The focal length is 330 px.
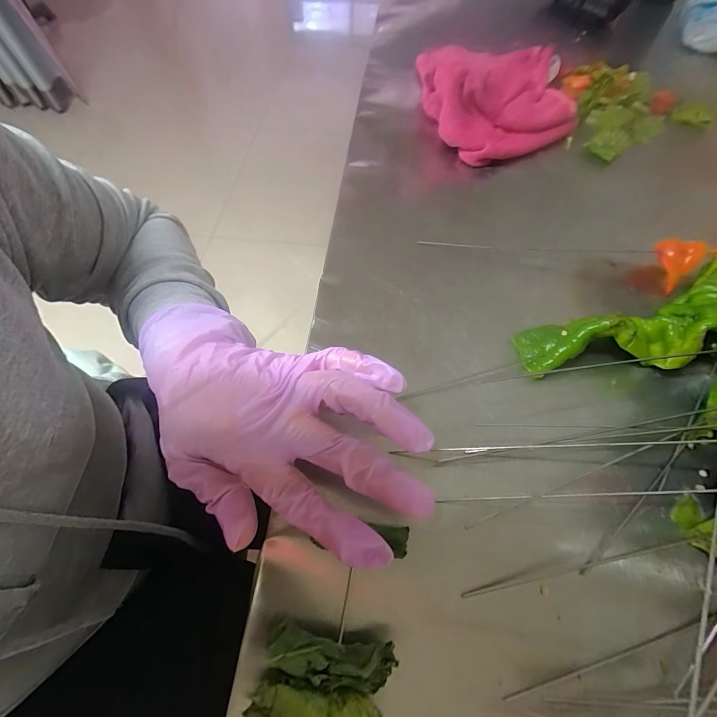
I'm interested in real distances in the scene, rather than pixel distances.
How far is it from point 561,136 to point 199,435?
413 millimetres

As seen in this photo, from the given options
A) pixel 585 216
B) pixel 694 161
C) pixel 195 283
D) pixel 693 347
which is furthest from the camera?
pixel 694 161

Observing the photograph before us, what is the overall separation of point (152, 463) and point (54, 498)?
0.16 m

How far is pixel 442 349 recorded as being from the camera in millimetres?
234

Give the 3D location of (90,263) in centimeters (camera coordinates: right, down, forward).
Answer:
(-20.5, -7.3, 25.4)

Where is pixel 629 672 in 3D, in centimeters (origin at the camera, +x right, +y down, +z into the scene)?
(12.5, 14.5, 15.3)

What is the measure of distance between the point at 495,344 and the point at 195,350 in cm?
19.6

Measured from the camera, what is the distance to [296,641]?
0.462 ft

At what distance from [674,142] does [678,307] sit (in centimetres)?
23.7

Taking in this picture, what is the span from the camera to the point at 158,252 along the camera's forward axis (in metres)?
0.27

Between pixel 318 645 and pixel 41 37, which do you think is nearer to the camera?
pixel 318 645

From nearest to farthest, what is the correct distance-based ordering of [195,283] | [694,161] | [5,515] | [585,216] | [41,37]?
1. [5,515]
2. [195,283]
3. [585,216]
4. [694,161]
5. [41,37]

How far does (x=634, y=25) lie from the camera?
0.52 metres

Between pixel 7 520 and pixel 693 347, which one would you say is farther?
pixel 693 347

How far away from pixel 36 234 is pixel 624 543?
383mm

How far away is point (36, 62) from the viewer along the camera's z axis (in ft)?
5.65

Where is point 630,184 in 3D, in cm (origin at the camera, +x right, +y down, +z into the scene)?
(24.9, -16.0, 30.4)

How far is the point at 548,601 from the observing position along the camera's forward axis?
6.40 inches

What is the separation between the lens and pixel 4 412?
168mm

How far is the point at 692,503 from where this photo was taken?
184 mm

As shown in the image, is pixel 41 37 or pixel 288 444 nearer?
pixel 288 444

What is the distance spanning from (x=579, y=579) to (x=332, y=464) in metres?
0.14

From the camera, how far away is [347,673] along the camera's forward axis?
137 mm
